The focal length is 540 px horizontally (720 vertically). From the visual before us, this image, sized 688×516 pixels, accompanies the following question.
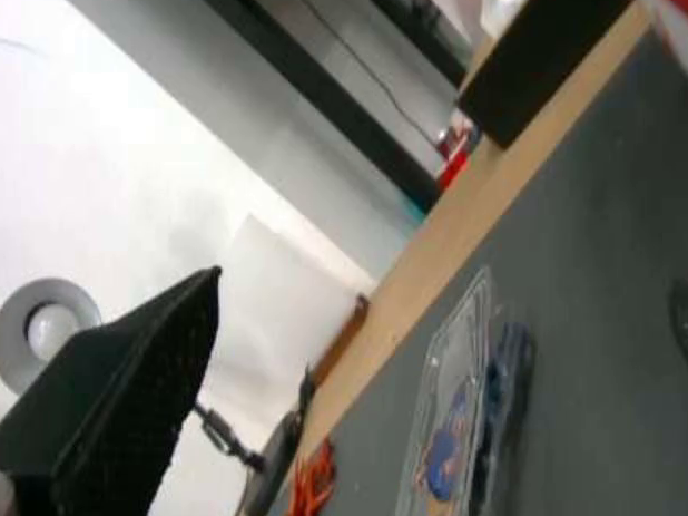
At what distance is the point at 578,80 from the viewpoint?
0.54 m

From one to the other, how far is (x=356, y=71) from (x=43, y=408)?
1.09 metres

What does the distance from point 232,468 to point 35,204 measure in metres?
0.57

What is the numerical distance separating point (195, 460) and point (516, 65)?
99.0 centimetres

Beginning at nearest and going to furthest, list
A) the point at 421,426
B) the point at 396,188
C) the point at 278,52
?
1. the point at 421,426
2. the point at 278,52
3. the point at 396,188

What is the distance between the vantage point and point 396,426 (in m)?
0.56

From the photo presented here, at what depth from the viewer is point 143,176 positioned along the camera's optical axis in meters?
0.95

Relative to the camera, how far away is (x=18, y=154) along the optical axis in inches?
39.06

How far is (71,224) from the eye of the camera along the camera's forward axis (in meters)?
1.03

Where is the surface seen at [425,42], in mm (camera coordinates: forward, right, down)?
(1401, 219, -421)

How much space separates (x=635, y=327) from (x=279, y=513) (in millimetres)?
638

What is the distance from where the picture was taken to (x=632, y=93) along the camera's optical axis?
422mm

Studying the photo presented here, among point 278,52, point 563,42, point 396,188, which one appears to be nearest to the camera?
point 563,42

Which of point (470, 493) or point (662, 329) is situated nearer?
point (662, 329)

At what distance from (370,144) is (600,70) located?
20.33 inches

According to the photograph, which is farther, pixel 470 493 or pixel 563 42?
pixel 563 42

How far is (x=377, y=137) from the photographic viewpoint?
3.192ft

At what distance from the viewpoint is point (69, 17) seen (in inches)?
33.84

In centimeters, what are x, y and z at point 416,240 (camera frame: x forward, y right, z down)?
(83.6, 11.7, -1.9)

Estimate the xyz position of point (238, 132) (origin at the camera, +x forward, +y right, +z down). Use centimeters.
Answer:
(93.5, -17.4, -15.8)

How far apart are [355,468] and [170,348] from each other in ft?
1.76

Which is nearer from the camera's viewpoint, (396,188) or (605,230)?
(605,230)

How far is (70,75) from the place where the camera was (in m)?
0.90
